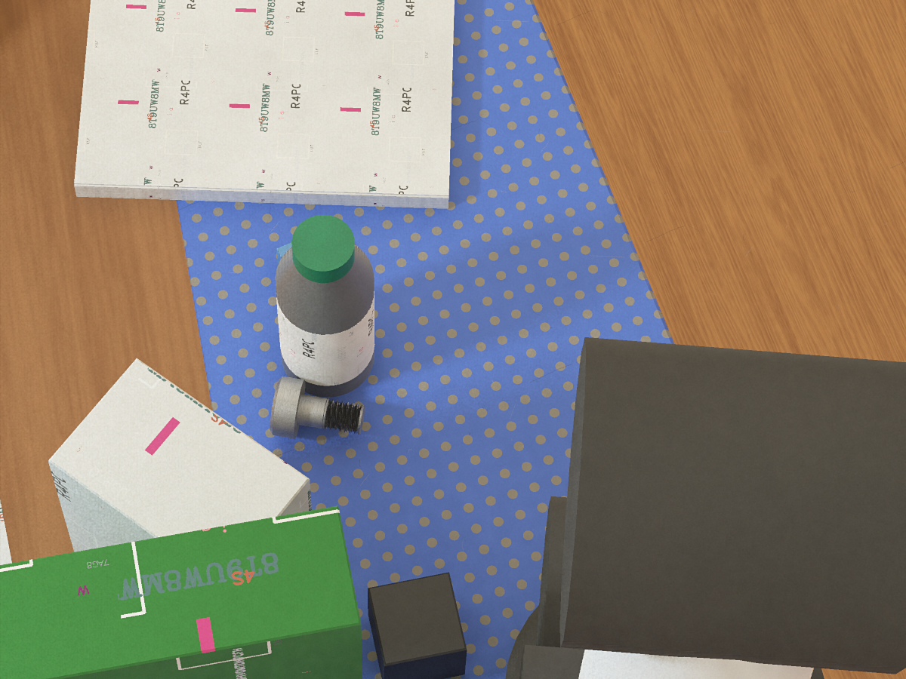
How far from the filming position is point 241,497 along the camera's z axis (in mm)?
1252

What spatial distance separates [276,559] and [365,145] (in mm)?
439

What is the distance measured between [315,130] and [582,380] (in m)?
0.54

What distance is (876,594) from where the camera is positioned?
94.4 cm

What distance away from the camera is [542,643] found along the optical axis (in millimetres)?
1214

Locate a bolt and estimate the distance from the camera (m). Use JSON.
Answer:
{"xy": [309, 410], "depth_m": 1.421}

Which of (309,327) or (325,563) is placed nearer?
(325,563)

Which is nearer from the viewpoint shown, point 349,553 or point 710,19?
point 349,553

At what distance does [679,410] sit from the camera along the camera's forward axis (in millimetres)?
949

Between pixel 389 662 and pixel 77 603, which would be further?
pixel 389 662

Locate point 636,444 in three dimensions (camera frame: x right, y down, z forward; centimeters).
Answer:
(6.1, 3.5, 94.4)

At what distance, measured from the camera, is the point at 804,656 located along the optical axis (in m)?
0.97

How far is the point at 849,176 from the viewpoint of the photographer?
219.1 cm

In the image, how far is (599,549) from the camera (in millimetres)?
941

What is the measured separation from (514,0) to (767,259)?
65.6 cm

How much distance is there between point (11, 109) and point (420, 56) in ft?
0.73

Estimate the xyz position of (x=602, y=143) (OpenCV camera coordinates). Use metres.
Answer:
(0.116, -0.152, 2.198)

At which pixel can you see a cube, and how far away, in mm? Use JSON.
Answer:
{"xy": [417, 628], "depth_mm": 1356}

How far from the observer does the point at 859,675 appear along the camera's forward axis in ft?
6.64
